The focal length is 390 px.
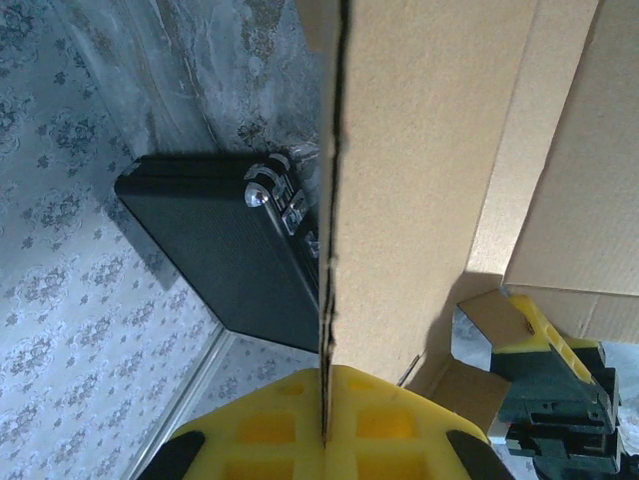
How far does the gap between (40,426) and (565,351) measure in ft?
1.945

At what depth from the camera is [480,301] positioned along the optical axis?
0.250 metres

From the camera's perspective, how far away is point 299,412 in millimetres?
70

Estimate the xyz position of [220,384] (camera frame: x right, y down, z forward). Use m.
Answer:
(-0.211, 0.302, 0.815)

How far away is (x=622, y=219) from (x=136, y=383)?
27.41 inches

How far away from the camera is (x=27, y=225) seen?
0.404 meters

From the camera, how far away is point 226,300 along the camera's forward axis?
1.706 ft

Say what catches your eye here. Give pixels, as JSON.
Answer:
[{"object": "upright cardboard panel", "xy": [419, 151]}]

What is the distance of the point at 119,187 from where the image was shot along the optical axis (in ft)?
1.355

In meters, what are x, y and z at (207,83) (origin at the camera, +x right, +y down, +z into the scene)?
(-0.100, -0.138, 0.342)

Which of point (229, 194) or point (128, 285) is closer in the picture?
point (229, 194)

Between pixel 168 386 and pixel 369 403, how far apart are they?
780 millimetres

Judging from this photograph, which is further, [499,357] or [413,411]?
[499,357]

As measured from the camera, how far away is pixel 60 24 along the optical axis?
1.213 ft

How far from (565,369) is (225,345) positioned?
0.746 m

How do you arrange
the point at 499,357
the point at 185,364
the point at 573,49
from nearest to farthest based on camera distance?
the point at 573,49
the point at 499,357
the point at 185,364

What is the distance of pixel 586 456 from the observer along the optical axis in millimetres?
226

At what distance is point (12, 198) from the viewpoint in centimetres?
38.3
